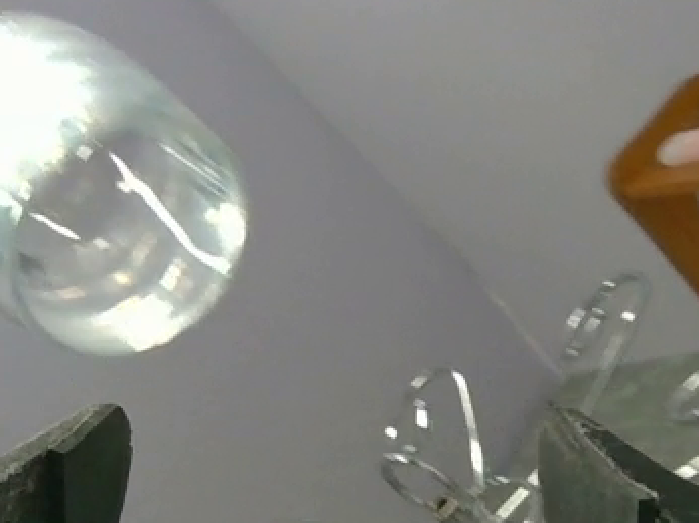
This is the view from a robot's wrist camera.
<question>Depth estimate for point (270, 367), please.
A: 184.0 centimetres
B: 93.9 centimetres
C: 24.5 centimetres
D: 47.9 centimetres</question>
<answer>B: 93.9 centimetres</answer>
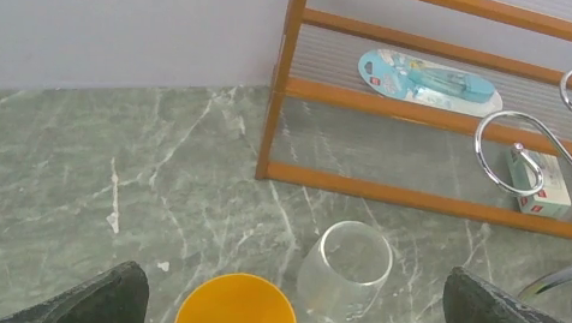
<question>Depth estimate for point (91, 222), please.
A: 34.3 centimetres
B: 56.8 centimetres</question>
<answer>B: 56.8 centimetres</answer>
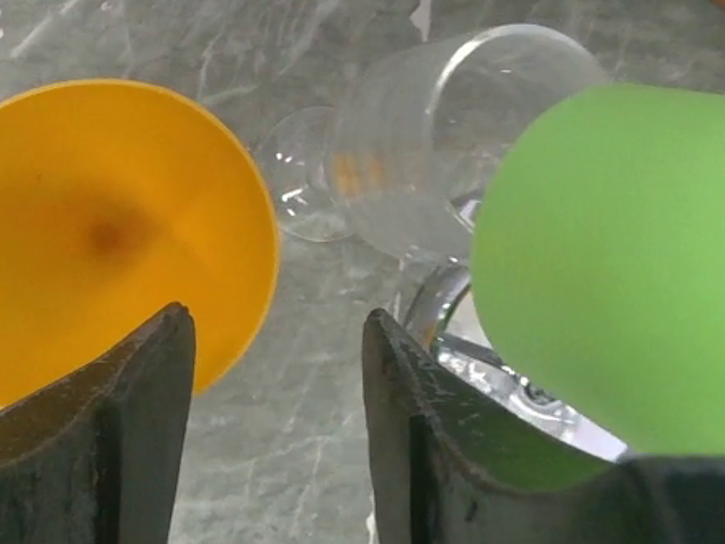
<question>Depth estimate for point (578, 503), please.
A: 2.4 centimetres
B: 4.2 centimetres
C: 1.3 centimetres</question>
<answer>B: 4.2 centimetres</answer>
